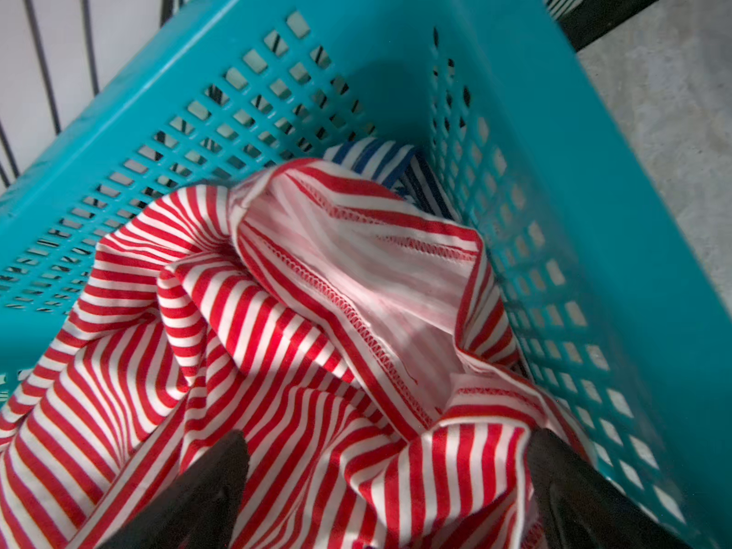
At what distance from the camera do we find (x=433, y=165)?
159 millimetres

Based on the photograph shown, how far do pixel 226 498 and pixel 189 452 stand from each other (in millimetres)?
84

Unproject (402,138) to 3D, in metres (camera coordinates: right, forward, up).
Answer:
(0.019, 0.153, 0.064)

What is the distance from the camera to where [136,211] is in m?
0.16

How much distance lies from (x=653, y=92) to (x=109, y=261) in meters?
0.29

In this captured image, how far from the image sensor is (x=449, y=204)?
0.520 ft

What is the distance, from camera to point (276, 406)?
0.506 ft

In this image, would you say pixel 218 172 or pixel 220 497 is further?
pixel 218 172

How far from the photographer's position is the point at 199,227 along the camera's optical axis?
0.16 meters

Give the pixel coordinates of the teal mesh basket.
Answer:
[552,190]

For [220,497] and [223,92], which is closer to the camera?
[220,497]

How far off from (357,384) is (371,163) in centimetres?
9.6

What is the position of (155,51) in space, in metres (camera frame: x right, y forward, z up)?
(-0.070, 0.107, 0.070)

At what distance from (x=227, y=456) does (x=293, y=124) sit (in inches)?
4.68

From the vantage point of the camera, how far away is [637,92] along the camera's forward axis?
0.486 feet

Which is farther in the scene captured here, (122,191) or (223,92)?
(122,191)

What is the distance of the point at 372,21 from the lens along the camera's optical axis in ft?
0.34

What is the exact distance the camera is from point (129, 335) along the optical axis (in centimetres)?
18.7
